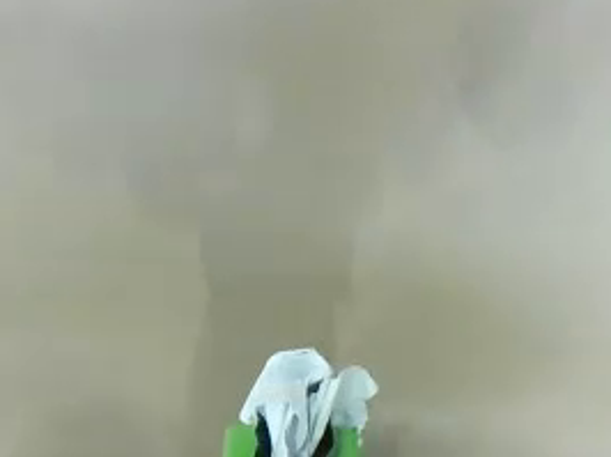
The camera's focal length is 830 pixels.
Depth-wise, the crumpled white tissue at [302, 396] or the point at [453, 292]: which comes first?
the crumpled white tissue at [302, 396]

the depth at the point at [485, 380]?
7.2 in

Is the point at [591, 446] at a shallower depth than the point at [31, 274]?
no

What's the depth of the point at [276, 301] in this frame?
6.6 in

